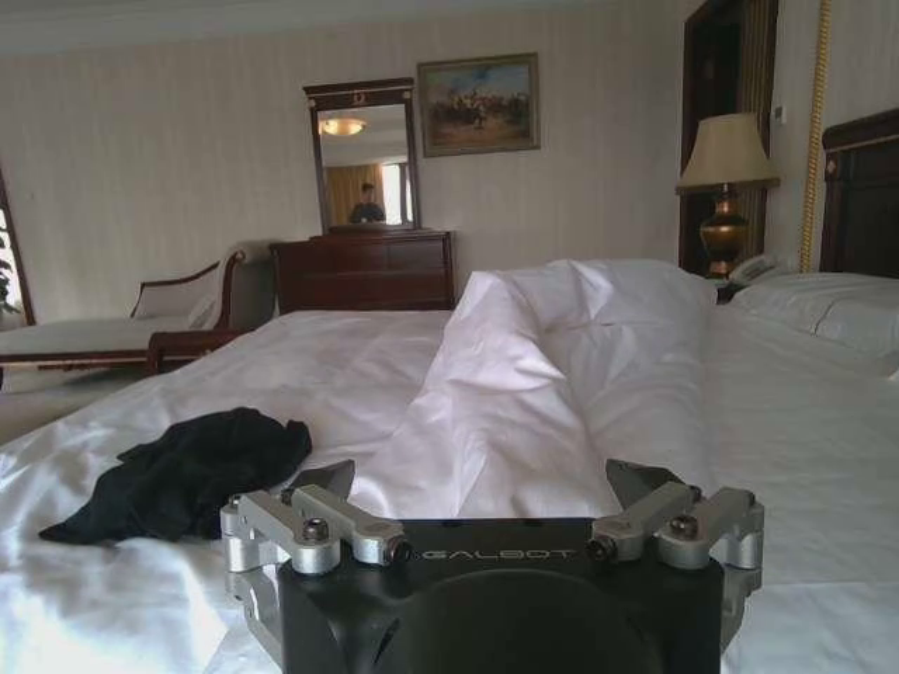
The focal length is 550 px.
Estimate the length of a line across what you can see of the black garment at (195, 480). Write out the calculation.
Real size ≈ 31.8 cm
Edges: (85, 542), (301, 422)
Size in the image = sqrt((301 - 85)^2 + (542 - 422)^2) = 247 px
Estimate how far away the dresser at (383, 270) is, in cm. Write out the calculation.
Real size ≈ 113.5 cm
Edges: (276, 273), (453, 269)
Size in the image = sqrt((453 - 276)^2 + (273 - 269)^2) = 177 px
Distance from the camera = focal length * real size / size in the image = 550 * 113.5 / 177 = 352.7 cm
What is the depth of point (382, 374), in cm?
118.8
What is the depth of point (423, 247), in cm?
345.9
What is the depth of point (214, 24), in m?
3.674
